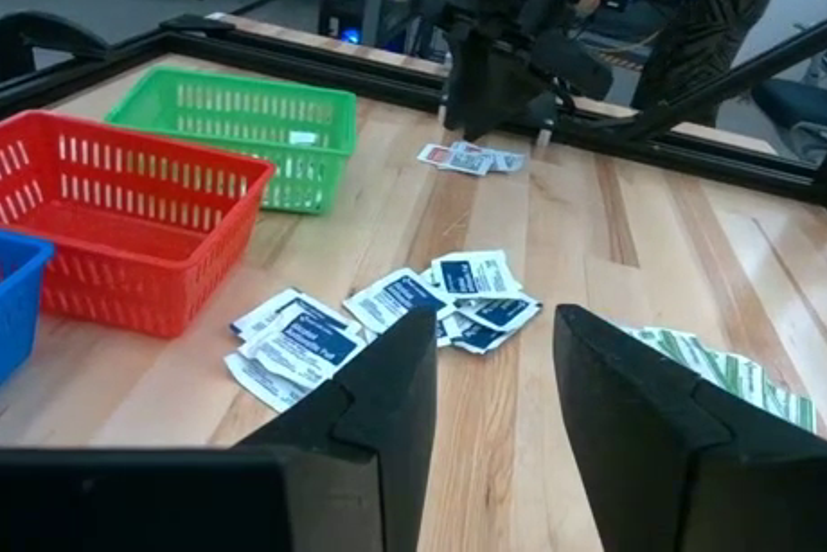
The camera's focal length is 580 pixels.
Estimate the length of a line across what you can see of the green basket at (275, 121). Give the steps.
Real size ≈ 15.0 cm
Opposite edges: (108, 118), (347, 157)
Apparent size = √((347 - 108)² + (157 - 118)²) = 242 px
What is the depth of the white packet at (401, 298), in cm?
34.8
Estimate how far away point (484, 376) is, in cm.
31.1
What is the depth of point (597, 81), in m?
0.43
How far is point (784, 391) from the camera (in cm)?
34.6
